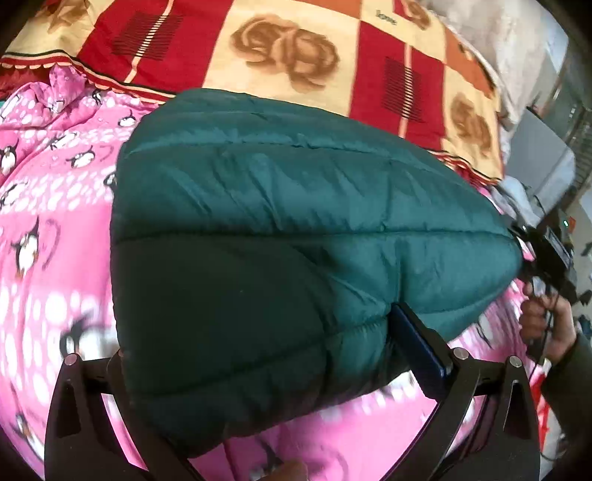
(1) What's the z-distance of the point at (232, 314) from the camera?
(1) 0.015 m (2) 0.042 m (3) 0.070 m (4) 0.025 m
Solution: (3)
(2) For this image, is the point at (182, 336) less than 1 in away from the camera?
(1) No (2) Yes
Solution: (1)
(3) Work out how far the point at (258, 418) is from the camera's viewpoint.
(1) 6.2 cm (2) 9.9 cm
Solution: (1)
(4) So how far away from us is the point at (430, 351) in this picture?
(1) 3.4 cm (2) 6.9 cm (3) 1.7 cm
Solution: (2)
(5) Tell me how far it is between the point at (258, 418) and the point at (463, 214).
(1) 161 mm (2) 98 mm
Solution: (1)
